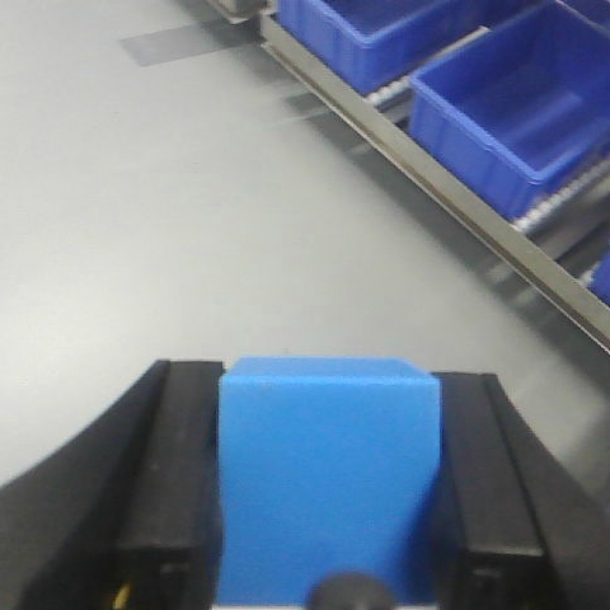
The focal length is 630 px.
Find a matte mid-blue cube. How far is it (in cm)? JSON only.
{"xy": [329, 496], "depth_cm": 10.7}
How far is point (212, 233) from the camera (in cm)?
141.6
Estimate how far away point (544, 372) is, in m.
1.418
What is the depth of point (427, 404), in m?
0.105
